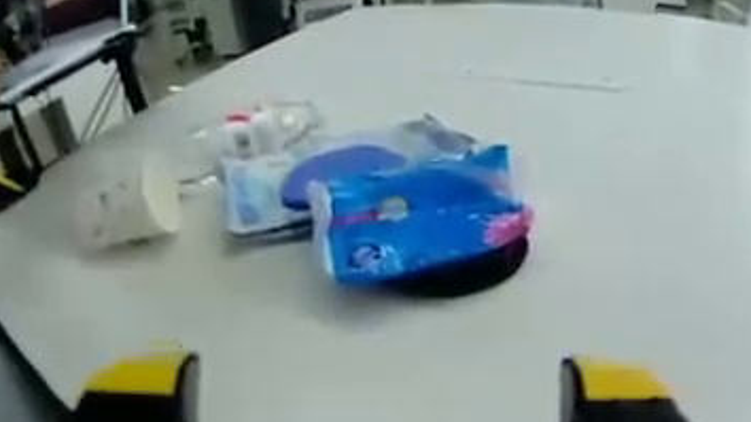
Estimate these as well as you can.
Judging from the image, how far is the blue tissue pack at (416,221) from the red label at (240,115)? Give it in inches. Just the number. 9.2
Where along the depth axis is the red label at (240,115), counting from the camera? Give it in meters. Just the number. 0.428
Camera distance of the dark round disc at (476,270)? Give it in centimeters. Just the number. 26.1
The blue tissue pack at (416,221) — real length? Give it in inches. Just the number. 5.3
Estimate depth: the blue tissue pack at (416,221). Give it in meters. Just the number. 0.276
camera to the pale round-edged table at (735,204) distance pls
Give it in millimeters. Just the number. 276
